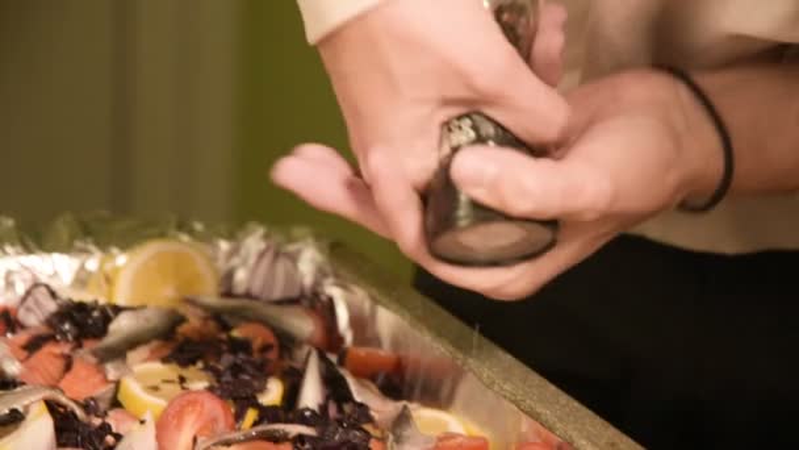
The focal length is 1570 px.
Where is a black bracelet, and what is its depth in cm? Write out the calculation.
Position in the image: (722, 137)
Edge pixels: (684, 71), (720, 201)
Apparent span = sqrt((720 - 684)^2 + (201 - 71)^2) = 135 px
Actual span: about 5.9 cm
Depth = focal length * actual span / apparent span = 1570 * 5.9 / 135 = 68.6 cm
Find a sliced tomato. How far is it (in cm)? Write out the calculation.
Position in the image: (371, 362)
Edge pixels: (343, 358), (400, 363)
Apparent span = sqrt((400 - 343)^2 + (363 - 358)^2) = 57 px
Actual span: about 2.9 cm
Depth = focal length * actual span / apparent span = 1570 * 2.9 / 57 = 79.9 cm
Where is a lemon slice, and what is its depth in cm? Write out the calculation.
Position in the image: (163, 274)
Edge pixels: (113, 283), (214, 266)
Apparent span = sqrt((214 - 113)^2 + (283 - 266)^2) = 102 px
Actual span: about 5.7 cm
Depth = focal length * actual span / apparent span = 1570 * 5.7 / 102 = 87.7 cm
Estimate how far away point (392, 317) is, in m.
0.826
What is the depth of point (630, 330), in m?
0.787
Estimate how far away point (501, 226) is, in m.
0.599
